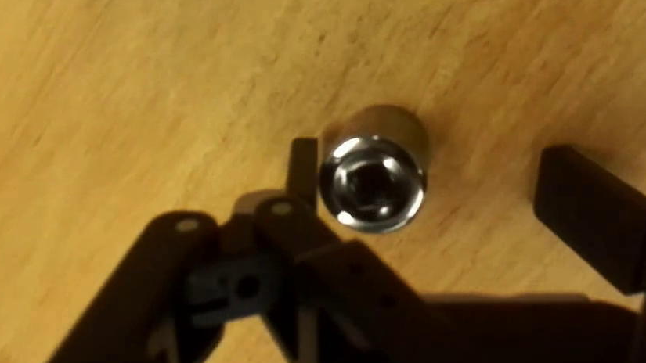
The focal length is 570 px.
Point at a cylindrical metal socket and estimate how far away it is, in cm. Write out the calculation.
Pixel: (374, 165)
Endpoints: (367, 231), (380, 105)
Size in pixels = sqrt((380 - 367)^2 + (231 - 105)^2) = 127 px
Real size: about 3.5 cm
Distance = focal length * real size / size in pixels = 570 * 3.5 / 127 = 15.7 cm
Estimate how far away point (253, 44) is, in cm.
16.7
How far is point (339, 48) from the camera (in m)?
0.162
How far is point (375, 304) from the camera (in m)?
0.085
